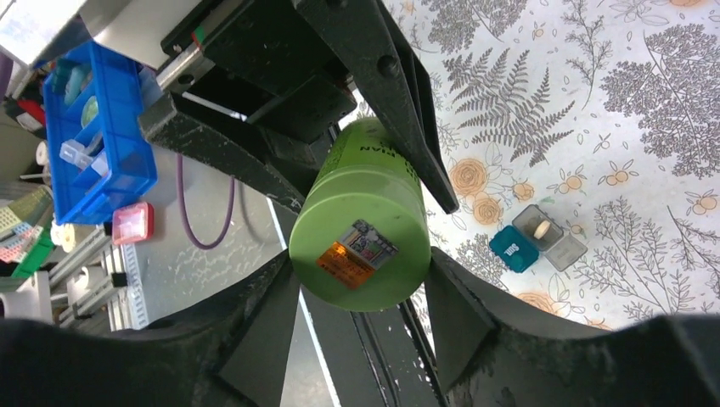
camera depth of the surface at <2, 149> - 2203mm
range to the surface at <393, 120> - 151mm
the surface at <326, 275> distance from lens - 131mm
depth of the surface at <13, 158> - 2242mm
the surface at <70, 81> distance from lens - 745mm
